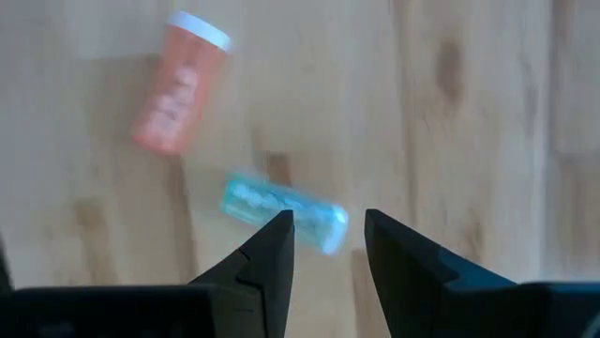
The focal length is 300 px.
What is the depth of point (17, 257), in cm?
15.4
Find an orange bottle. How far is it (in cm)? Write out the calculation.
Pixel: (197, 48)
Opposite edges: (150, 147), (205, 21)
Size in pixels = sqrt((205 - 150)^2 + (147 - 21)^2) = 137 px
Physical size ≈ 6.9 cm
Depth = focal length * physical size / size in pixels = 300 * 6.9 / 137 = 15.1 cm
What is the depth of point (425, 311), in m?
0.066
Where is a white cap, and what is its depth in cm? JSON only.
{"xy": [184, 20], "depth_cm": 14.8}
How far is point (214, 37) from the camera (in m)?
0.151
